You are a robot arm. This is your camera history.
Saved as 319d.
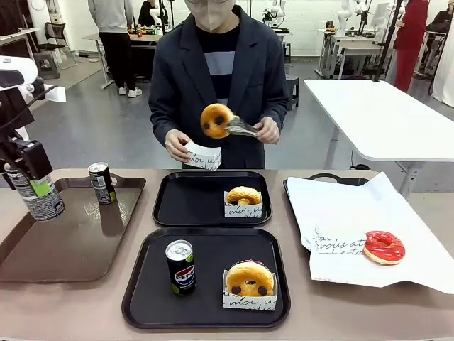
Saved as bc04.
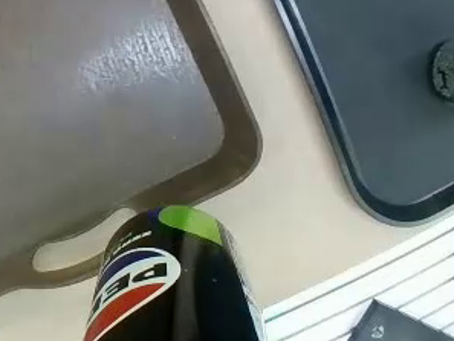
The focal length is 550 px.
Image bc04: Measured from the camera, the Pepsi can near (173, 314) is 12.5 cm away.
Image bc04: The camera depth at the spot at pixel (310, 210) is 41.7 cm.
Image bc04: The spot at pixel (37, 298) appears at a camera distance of 39.9 cm.
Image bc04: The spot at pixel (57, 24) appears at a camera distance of 35.9 cm.
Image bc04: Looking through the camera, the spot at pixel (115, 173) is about 38.7 cm away.
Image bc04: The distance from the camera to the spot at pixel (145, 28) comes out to 37.0 cm.
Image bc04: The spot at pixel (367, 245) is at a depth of 43.0 cm.
